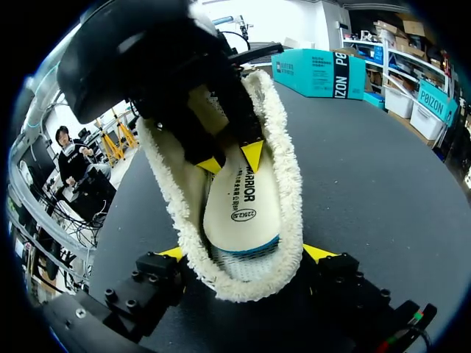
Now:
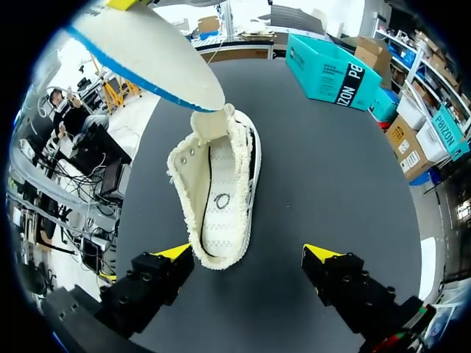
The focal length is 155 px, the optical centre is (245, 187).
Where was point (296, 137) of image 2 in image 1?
[310, 122]
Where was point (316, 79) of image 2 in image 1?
[309, 75]
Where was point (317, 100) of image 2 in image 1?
[316, 97]
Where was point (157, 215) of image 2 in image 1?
[140, 229]
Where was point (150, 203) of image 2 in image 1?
[133, 215]
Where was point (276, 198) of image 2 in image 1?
[315, 176]
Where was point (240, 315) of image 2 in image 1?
out of view
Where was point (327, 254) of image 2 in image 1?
on the gripper
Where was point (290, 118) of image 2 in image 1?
[296, 110]
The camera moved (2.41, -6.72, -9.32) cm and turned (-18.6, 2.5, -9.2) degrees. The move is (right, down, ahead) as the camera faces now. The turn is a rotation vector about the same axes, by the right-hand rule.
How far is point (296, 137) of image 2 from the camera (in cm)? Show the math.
Same point in image 1: (310, 122)
Lens distortion: too large to triangulate
Depth: about 29.4 cm
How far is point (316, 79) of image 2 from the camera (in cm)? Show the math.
Same point in image 1: (309, 75)
Lens distortion: too large to triangulate
Depth: about 29.8 cm
